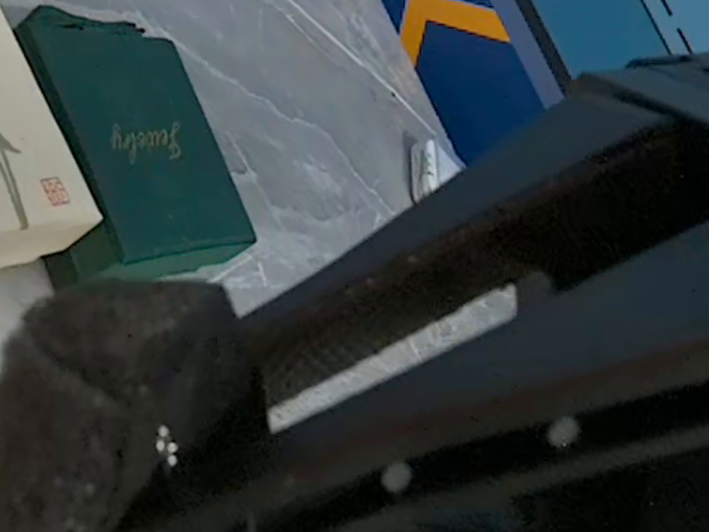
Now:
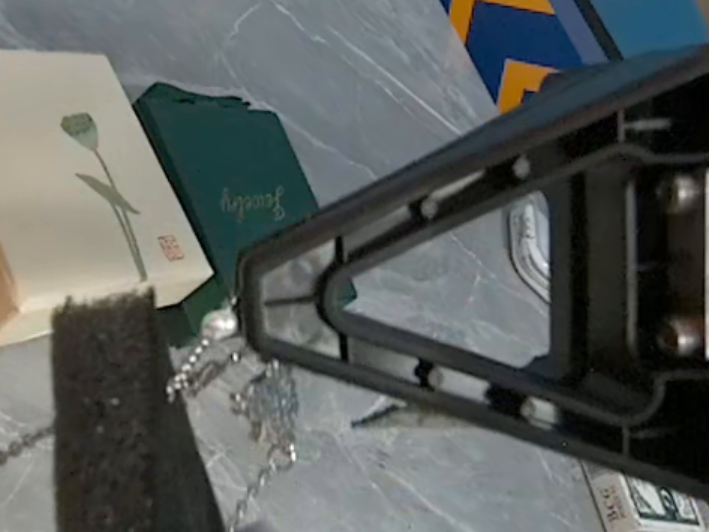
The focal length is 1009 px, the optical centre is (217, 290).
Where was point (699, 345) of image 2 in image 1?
moved
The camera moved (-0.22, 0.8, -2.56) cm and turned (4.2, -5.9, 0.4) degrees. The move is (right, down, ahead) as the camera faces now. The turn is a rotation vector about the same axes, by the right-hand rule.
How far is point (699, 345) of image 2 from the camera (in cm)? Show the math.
Match in image 1: it moved, so can't triangulate
Estimated depth ≈ 15.4 cm
